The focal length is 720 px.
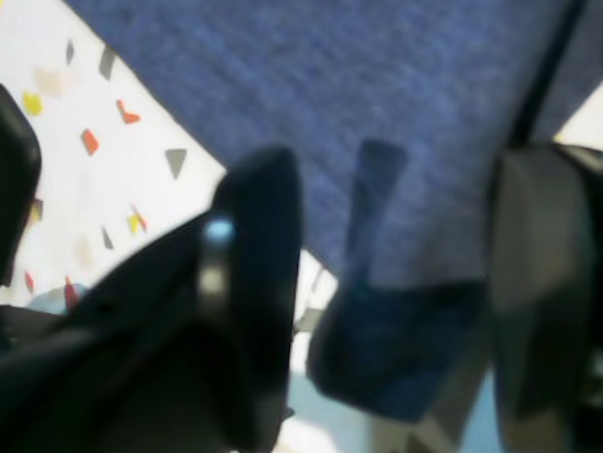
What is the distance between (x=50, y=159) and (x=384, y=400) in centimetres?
14.7

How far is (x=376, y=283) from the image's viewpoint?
124 millimetres

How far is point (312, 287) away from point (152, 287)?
65 mm

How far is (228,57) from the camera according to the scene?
158mm

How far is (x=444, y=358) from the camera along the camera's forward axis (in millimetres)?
124

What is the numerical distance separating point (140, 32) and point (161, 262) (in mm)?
102

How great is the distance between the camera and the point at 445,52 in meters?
0.12

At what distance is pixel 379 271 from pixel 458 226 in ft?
0.06

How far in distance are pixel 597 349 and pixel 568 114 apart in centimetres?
4.2

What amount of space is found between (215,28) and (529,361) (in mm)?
108

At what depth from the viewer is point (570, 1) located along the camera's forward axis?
0.10 metres

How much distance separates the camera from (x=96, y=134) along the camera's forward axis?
21.2 cm

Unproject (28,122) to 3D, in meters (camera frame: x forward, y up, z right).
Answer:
(0.242, 0.032, -0.083)

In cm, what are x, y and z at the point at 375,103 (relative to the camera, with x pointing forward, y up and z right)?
(13.2, 2.2, 1.4)

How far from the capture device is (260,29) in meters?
0.15

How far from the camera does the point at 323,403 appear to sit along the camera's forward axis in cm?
16.4

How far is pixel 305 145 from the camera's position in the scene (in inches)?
5.73

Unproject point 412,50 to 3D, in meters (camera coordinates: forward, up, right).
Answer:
(0.123, 0.030, 0.020)
